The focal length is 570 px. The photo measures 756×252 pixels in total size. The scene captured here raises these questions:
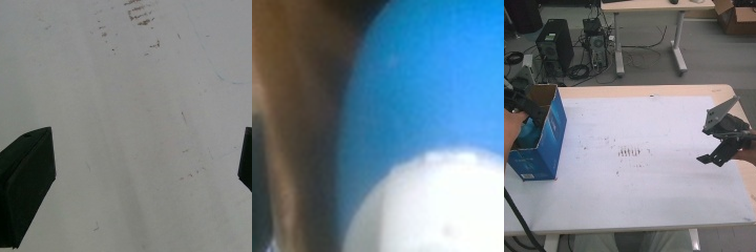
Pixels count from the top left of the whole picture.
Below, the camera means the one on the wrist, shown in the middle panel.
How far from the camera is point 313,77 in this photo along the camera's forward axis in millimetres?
146

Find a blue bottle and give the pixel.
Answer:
(479, 93)

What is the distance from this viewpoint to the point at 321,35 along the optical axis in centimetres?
15.7

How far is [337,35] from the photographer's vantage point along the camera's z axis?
0.554 ft

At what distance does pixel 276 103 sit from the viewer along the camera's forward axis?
0.407 ft

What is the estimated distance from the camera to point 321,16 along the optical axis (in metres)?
0.159

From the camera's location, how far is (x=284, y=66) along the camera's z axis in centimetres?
13.1
